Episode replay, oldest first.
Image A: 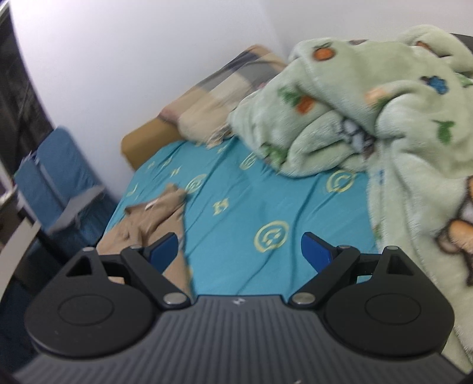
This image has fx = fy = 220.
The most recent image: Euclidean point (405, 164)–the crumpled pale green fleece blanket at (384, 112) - 0.093 metres.
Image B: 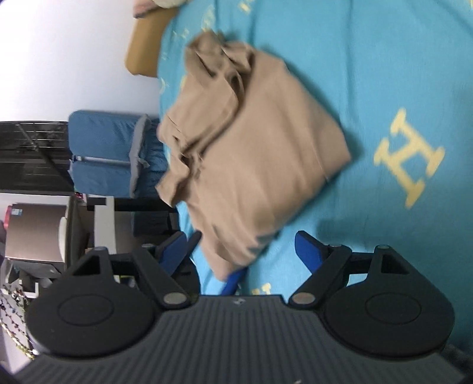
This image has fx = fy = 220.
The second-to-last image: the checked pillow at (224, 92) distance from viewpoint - 0.978 metres.
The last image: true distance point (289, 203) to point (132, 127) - 1.365 metres.
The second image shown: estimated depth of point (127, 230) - 1.528 metres.
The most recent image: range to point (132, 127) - 1.264 metres.
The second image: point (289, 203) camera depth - 0.177 metres.
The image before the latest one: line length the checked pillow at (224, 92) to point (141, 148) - 0.555 metres.
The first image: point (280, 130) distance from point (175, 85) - 0.930 metres.
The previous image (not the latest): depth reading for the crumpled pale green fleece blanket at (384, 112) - 0.267 metres.
